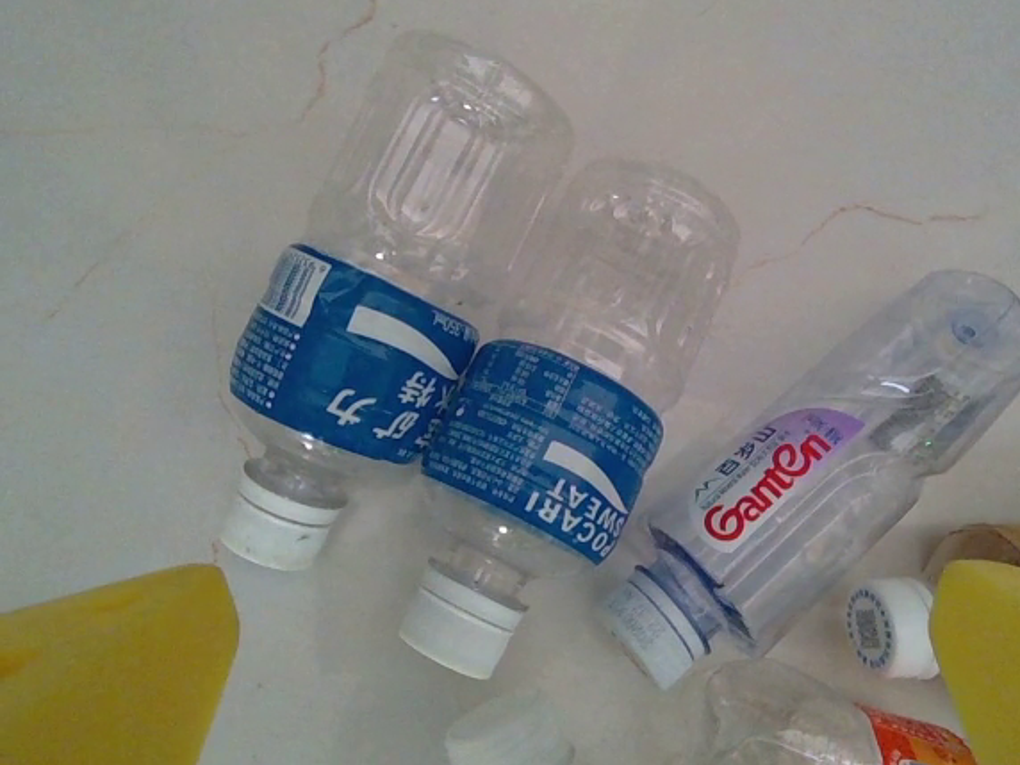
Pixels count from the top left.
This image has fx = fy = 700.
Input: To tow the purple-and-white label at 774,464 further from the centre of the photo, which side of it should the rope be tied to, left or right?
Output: right
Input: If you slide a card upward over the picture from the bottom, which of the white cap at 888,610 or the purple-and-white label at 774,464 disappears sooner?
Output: the white cap
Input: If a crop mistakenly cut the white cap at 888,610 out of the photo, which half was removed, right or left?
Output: right
